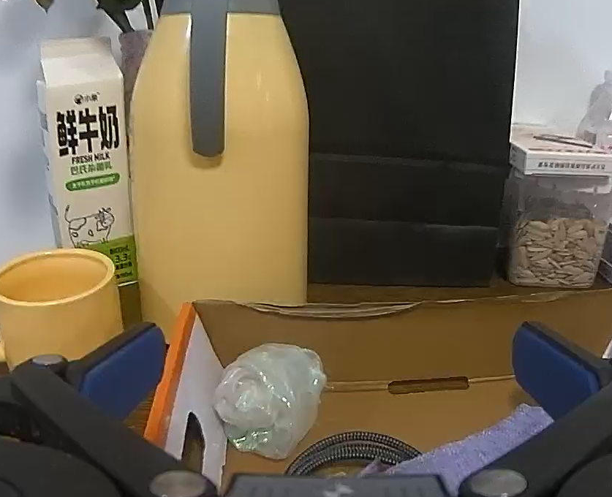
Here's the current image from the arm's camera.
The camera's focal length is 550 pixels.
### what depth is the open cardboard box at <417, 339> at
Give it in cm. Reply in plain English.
Looks like 36.1 cm.

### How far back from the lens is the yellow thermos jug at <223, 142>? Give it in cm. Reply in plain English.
Looks like 34.0 cm.

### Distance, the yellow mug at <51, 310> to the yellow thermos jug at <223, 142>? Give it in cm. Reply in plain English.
About 15.5 cm.

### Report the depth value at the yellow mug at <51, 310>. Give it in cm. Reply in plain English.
31.9 cm or so.

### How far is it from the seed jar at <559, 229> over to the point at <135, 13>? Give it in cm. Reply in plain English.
My estimate is 47.7 cm.

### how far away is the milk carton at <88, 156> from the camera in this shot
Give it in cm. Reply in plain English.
45.2 cm.

